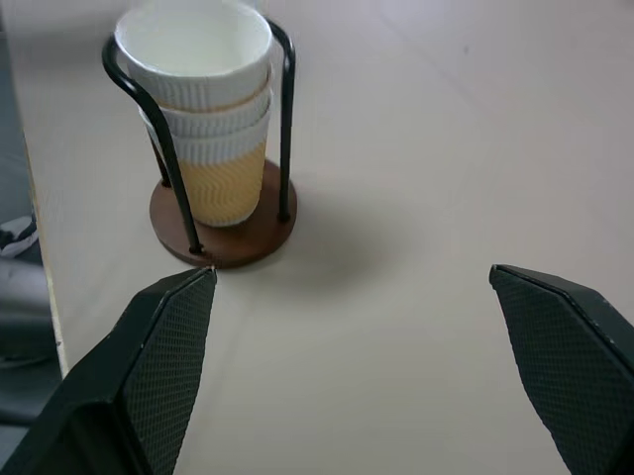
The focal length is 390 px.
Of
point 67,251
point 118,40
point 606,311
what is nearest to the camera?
point 606,311

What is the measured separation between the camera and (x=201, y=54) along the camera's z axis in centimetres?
20.5

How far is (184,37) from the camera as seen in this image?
0.655 feet

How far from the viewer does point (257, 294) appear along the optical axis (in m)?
0.251

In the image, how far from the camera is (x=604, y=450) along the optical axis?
63mm

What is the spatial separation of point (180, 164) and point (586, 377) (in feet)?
0.665

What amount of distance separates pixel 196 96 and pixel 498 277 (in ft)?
0.486

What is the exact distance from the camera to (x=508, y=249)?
0.290 metres

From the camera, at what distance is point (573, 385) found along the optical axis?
0.230 ft

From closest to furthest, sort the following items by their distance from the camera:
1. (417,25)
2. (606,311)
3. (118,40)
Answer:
(606,311)
(118,40)
(417,25)

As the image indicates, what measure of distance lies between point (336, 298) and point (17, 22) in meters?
0.421

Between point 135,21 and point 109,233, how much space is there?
0.462 feet

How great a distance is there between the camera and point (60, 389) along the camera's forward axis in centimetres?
5.8

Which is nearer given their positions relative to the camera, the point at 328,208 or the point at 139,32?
the point at 139,32

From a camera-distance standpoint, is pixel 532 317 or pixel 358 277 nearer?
pixel 532 317

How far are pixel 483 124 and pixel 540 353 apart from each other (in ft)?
1.108

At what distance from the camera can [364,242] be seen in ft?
0.920

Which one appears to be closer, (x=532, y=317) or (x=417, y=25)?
(x=532, y=317)

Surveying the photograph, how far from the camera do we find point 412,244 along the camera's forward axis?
283mm

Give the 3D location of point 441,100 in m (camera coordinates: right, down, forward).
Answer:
(0.127, -0.134, 0.381)

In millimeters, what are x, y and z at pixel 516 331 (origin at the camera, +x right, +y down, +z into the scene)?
(48, 22, 91)

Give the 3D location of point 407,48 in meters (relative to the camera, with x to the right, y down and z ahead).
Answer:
(0.104, -0.206, 0.424)

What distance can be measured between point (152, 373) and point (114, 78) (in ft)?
0.509
